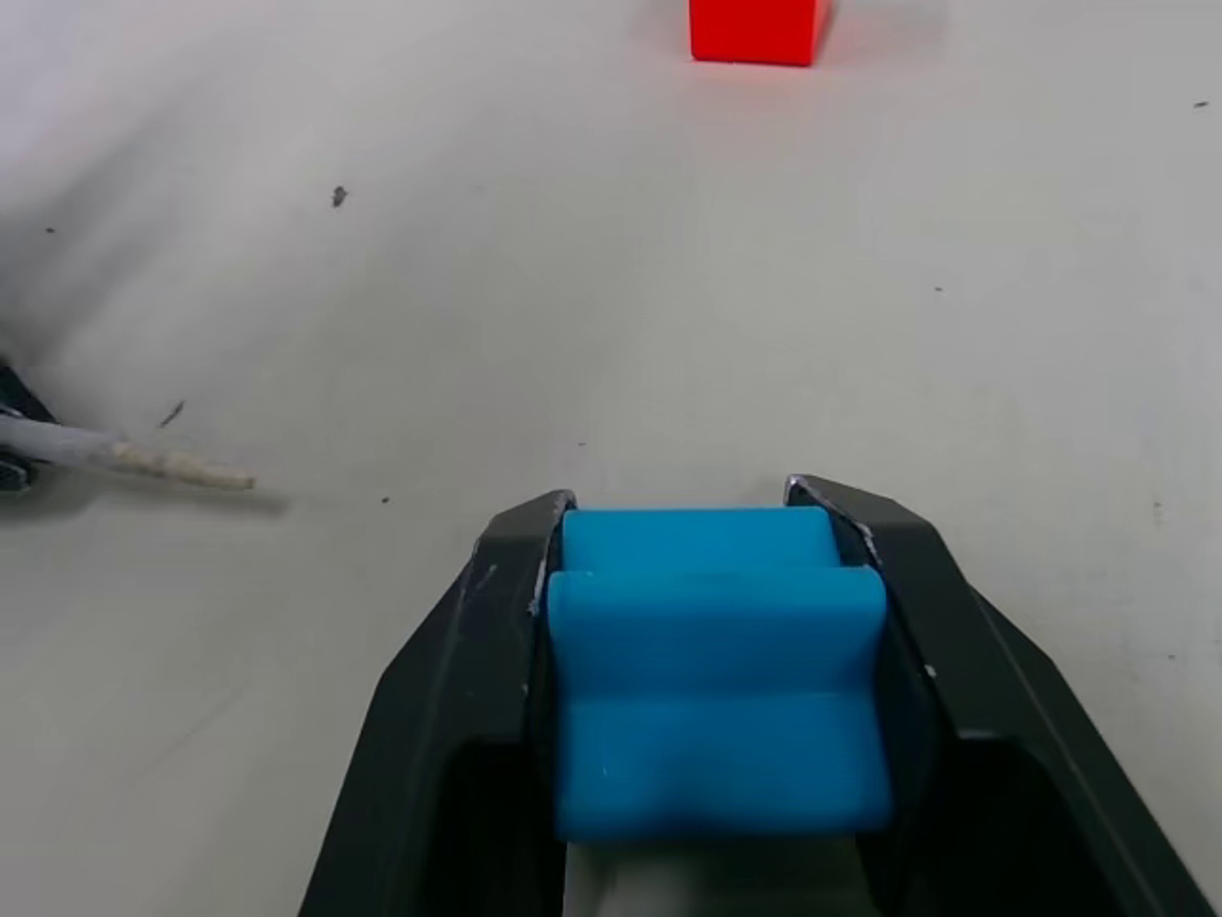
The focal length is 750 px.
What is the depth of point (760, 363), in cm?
11.9
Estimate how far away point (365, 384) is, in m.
0.124
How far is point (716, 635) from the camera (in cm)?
6.6
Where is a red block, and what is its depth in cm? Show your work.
Pixel: (732, 29)
Endpoints: (692, 33), (818, 33)
Span in pixels = 818 − 692 = 126 px
True span ≈ 2.7 cm
Distance from the camera = focal length × true span / span in pixels = 750 × 2.7 / 126 = 16.1 cm
